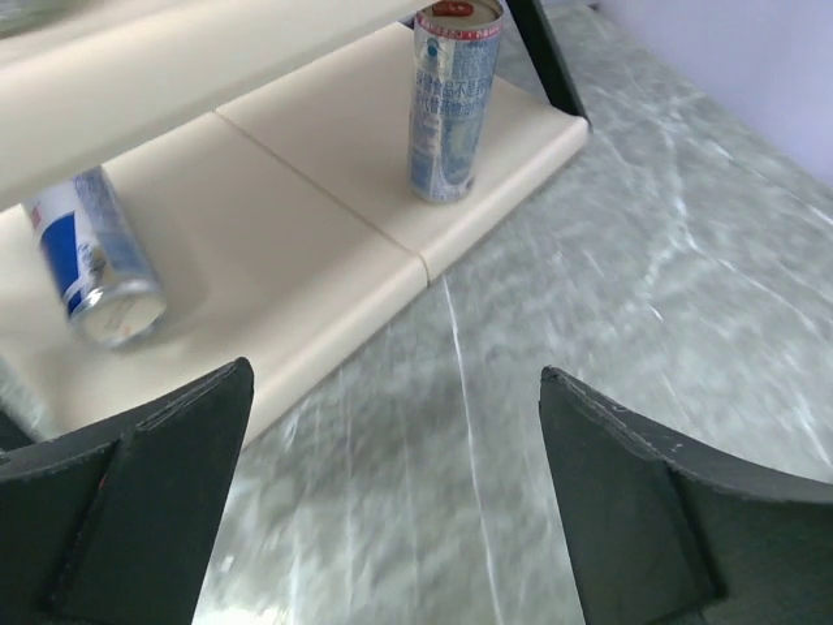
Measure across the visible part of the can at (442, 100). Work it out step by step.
True size ≈ 4.8 cm
Edges: (413, 99), (487, 102)
Apparent size = √((487 - 413)² + (102 - 99)²) = 74 px
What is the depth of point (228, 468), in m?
0.13
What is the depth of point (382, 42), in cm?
51.4
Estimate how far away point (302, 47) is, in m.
0.16
